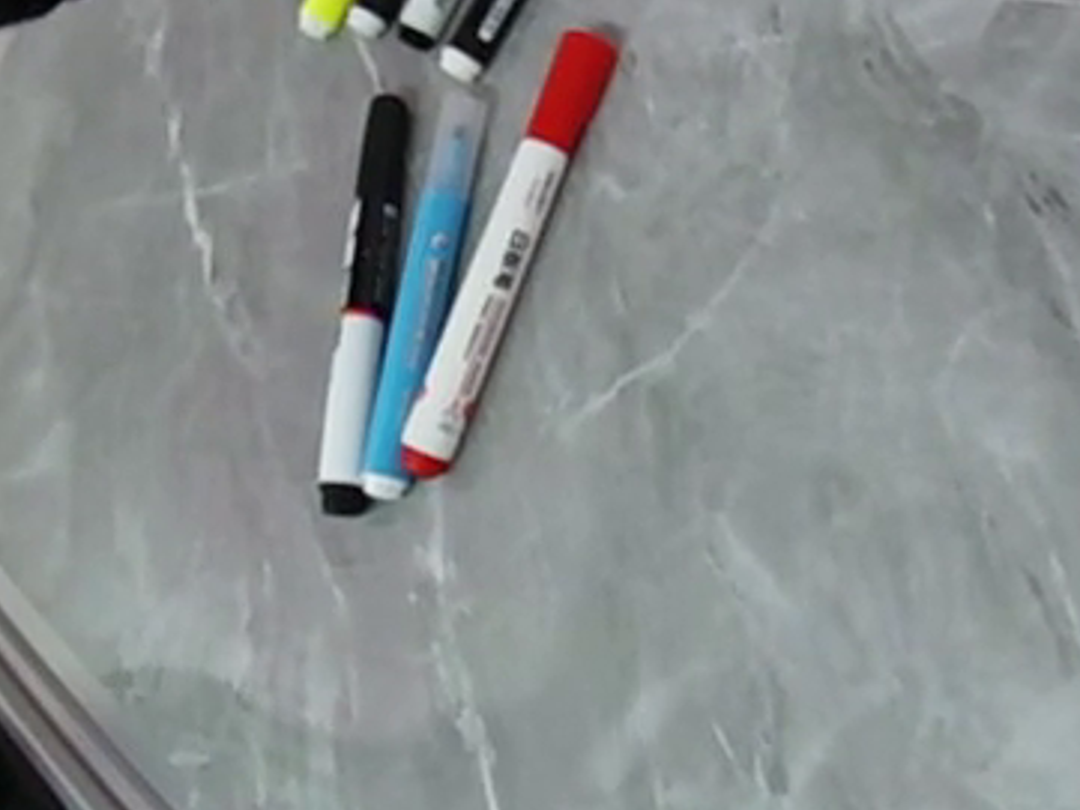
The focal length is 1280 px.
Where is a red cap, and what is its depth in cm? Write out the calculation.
Position in the image: (584, 55)
Endpoints: (551, 144), (595, 33)
Span in the image = sqrt((595 - 551)^2 + (144 - 33)^2) = 119 px
Real span: about 3.8 cm
Depth = focal length * real span / span in the image = 1280 * 3.8 / 119 = 40.9 cm
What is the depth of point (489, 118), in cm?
42.4
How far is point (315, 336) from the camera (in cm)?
44.1
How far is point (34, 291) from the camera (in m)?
0.571
